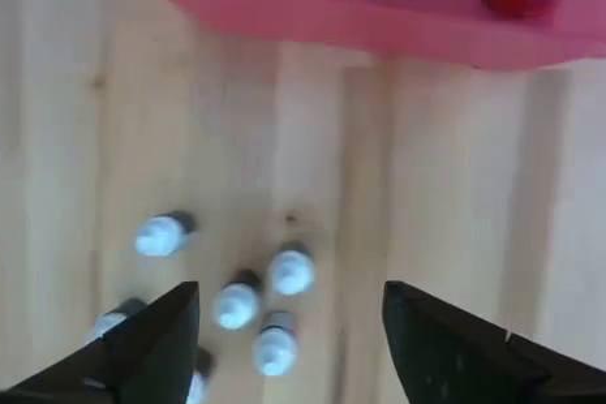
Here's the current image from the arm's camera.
Q1. Is the gripper lined up with the small bottle near x=275, y=344 to within 2 cm?
A1. No

Q2. How much further along its pointing direction must the tool tip go to reach the level of the small bottle near x=275, y=344, in centimetres? Leave out the unit.
A2. 5.9

